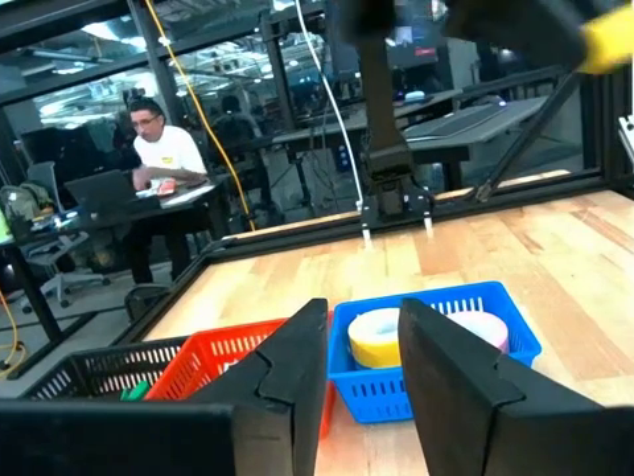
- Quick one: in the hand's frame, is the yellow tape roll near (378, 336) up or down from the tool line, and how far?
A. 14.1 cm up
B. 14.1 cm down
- B
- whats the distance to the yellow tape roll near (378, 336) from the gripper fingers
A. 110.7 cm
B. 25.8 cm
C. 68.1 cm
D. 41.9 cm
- B
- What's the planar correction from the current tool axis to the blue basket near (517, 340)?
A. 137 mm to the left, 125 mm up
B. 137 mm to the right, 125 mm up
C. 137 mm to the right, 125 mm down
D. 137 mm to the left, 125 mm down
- C
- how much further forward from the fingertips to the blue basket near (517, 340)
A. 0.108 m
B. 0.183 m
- B
